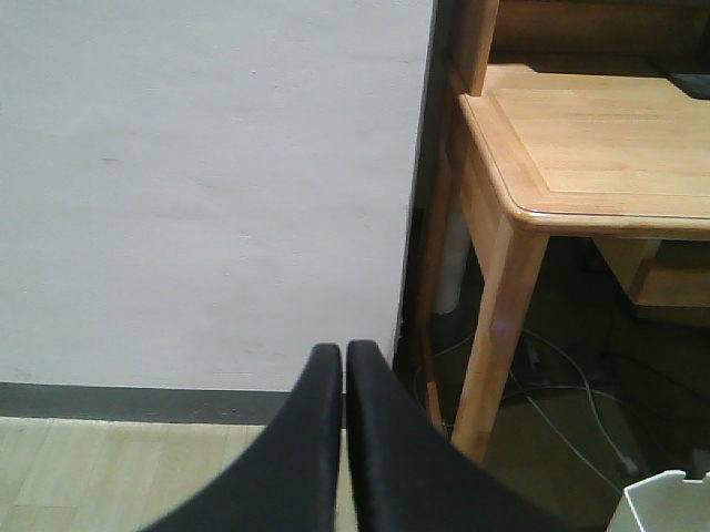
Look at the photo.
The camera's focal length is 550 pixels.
Input: I'm trying to tell which is farther from the camera, the point at (640, 283) or the point at (260, 274). Answer in JSON.
Output: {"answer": "point at (260, 274)"}
Input: Say whether the point at (389, 428) sits closer to the lens than the point at (482, 205) does. Answer in JSON.
Output: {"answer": true}
Input: From the point at (567, 87), how far is the point at (429, 487) in centimetres? A rough figure will do. Answer in JSON.
Output: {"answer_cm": 83}
Input: What is the depth separation between the point at (429, 487) and the point at (567, 87), the farther of the two in centimetres? A rough figure will do. Answer in JSON.
Output: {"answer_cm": 73}
Input: From the camera, how far is the point at (581, 118) in centimetres? A rough figure will do. Answer in JSON.
Output: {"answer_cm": 70}
Input: Give an estimate of the distance between the point at (581, 118) and the point at (640, 283). Answer in centimetres. A rough figure will do. Answer in JSON.
Output: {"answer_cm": 23}
